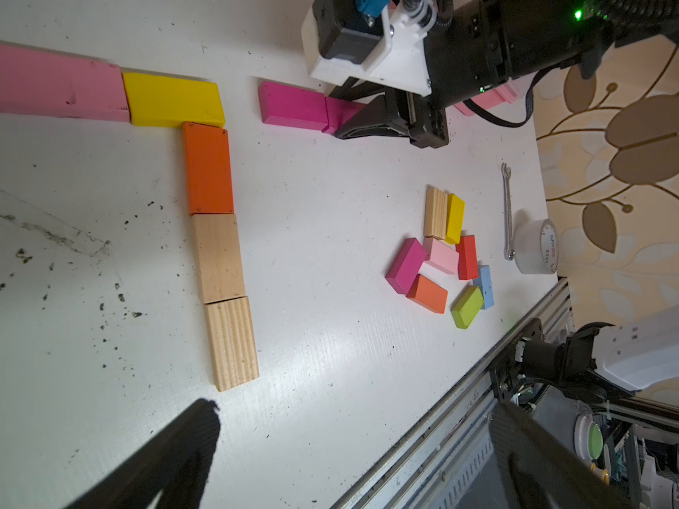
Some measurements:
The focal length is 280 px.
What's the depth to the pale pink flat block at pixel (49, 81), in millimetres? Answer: 159 millimetres.
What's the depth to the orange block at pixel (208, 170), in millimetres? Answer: 205 millimetres.
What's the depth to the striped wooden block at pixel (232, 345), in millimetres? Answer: 209 millimetres.
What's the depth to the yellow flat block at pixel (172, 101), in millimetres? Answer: 195 millimetres.
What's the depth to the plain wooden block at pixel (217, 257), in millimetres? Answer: 206 millimetres.
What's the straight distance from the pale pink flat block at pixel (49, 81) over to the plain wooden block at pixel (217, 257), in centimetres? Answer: 12.6 centimetres.
